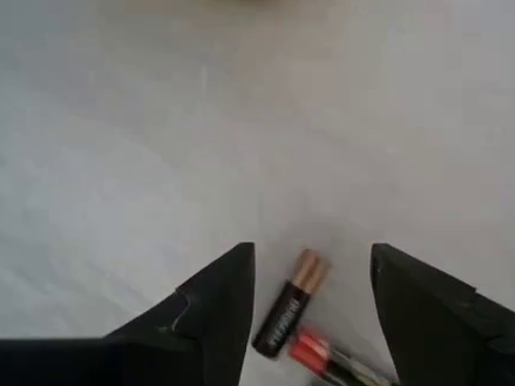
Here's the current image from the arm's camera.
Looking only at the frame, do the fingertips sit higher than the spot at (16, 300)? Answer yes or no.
Yes.
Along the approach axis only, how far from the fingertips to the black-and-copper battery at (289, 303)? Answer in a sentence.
Along where the gripper points, the separation between its tips and the black-and-copper battery at (289, 303) is 4.1 centimetres.
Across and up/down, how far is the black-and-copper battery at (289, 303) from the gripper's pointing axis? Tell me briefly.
You'd move 0.6 centimetres to the left and 4.7 centimetres down.
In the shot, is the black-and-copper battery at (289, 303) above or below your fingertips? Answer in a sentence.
In the shot, the black-and-copper battery at (289, 303) is below the fingertips.
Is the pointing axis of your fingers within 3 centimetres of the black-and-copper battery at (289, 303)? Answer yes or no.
No
